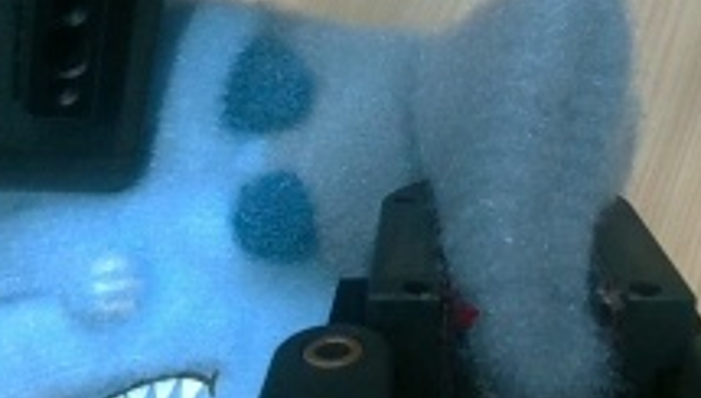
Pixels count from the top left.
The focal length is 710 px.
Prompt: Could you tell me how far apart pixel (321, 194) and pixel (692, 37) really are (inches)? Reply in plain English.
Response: Best guess: 7 inches.

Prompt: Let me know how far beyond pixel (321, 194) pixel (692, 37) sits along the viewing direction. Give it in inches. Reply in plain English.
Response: About 5 inches further away.

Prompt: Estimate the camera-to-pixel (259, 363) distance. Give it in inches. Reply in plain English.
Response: That's 4 inches.

